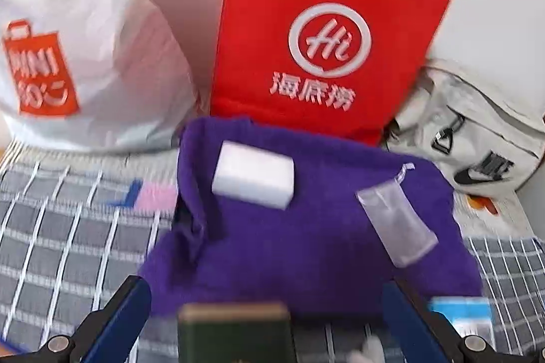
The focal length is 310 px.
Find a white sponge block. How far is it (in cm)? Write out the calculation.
Position in the image: (253, 176)
Edge pixels: (216, 166), (293, 184)
Span in the image = sqrt((293 - 216)^2 + (184 - 166)^2) = 79 px
Real span ≈ 8.1 cm
Depth = focal length * real span / span in the image = 310 * 8.1 / 79 = 31.8 cm
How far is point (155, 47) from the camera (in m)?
0.248
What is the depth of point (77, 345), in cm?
6.4
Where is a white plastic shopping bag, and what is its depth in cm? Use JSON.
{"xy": [71, 24], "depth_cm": 17.1}
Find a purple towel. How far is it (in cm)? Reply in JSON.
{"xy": [297, 238], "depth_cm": 31.1}
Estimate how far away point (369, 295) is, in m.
0.288
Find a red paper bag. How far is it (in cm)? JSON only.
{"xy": [321, 29], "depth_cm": 27.1}
